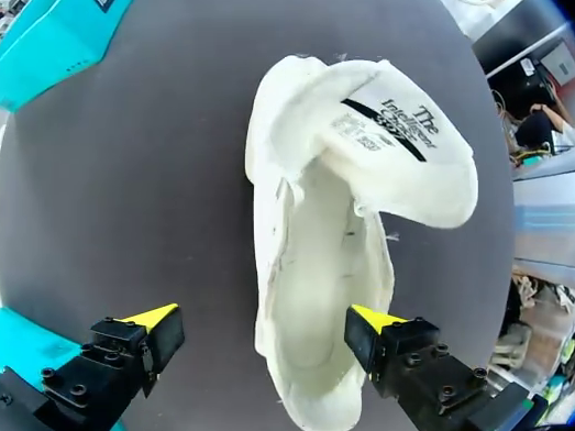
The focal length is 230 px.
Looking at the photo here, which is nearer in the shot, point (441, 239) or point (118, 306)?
point (118, 306)

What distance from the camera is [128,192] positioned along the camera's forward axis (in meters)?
0.20

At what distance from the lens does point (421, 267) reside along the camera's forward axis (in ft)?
0.74

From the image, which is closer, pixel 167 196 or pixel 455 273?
pixel 167 196

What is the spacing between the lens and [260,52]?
0.718 feet

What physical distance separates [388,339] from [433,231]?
0.689 feet

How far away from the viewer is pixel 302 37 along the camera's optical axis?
224 mm

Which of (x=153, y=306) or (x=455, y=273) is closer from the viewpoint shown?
(x=153, y=306)

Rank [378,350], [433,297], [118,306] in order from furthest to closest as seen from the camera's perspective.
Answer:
[433,297] → [118,306] → [378,350]

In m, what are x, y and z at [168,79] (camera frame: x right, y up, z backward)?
(-0.132, 0.159, -0.209)

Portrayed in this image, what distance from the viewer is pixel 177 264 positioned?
204 millimetres

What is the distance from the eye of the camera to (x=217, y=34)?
0.707ft

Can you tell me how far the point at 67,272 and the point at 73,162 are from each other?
14.3 cm

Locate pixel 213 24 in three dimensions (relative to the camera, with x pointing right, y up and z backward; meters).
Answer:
(-0.088, 0.251, -0.216)

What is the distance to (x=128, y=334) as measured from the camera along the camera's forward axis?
0.06 meters

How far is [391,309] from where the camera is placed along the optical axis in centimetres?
22.0

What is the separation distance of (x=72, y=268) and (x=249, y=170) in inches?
10.00

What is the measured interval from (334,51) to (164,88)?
8.07 inches

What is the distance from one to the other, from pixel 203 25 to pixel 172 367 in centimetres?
42.5

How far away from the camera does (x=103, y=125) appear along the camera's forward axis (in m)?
0.20

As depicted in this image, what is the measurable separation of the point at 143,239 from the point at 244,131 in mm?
149

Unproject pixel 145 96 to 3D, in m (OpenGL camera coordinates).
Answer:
(-0.159, 0.140, -0.206)

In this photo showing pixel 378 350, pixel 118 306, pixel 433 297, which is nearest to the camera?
pixel 378 350
